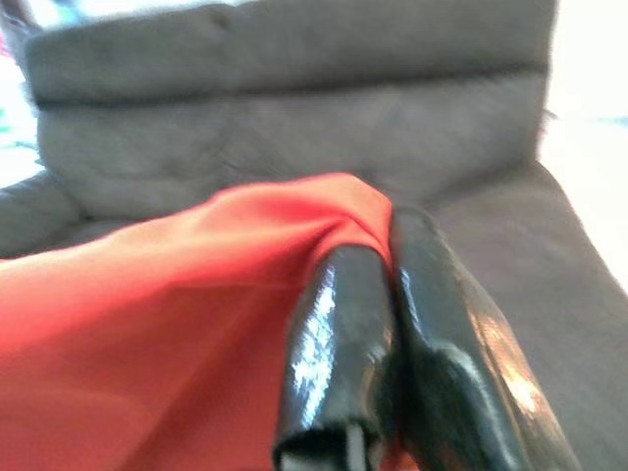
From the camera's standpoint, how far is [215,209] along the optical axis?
9.2 centimetres

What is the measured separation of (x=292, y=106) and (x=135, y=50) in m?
0.411

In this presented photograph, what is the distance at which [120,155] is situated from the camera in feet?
3.360

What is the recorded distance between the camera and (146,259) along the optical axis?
85mm

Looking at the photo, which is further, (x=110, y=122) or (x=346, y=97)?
(x=110, y=122)

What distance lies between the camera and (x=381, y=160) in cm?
83.3

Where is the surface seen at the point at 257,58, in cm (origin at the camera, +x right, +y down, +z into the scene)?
(-12.1, -37.6, 85.5)

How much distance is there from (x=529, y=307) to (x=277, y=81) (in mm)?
669

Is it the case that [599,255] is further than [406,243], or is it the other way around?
[599,255]

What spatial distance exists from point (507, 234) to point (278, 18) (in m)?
0.623

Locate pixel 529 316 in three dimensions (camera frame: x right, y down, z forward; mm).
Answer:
(237, 92, 433)

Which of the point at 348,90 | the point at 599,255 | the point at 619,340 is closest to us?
the point at 619,340

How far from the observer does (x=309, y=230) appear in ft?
0.255

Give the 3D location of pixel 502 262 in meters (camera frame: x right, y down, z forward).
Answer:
(0.252, 0.040, 0.525)

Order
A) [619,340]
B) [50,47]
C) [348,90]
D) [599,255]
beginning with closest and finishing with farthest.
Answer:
[619,340]
[599,255]
[348,90]
[50,47]

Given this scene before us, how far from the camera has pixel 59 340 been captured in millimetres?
89

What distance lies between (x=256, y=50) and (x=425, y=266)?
35.03 inches

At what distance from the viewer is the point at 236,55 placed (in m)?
0.873

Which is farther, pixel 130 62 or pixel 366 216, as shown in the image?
pixel 130 62

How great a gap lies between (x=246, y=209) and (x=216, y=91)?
36.60 inches

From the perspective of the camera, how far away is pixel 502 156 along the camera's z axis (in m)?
0.803

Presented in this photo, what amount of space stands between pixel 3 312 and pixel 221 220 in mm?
55

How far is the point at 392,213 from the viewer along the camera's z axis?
0.087 m
